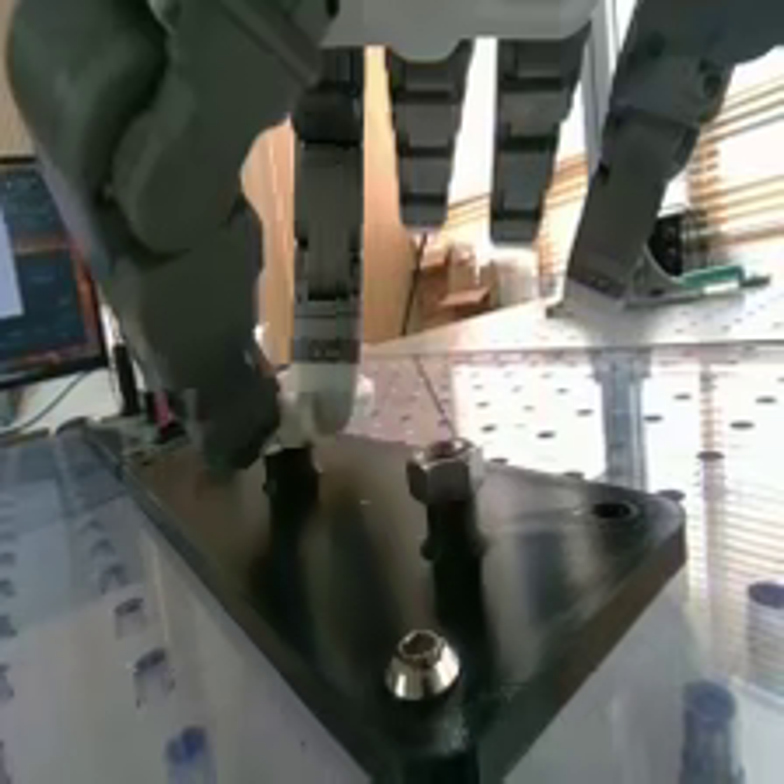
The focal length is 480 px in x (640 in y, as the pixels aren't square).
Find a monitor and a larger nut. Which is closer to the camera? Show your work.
Monitor: pixel (50, 320), depth ~ 89.5 cm
Larger nut: pixel (446, 470), depth ~ 8.4 cm
Compare the depths: 8.4 < 89.5
Closer: larger nut
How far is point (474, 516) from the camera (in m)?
0.090
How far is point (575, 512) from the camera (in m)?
0.096
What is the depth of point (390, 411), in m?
0.242
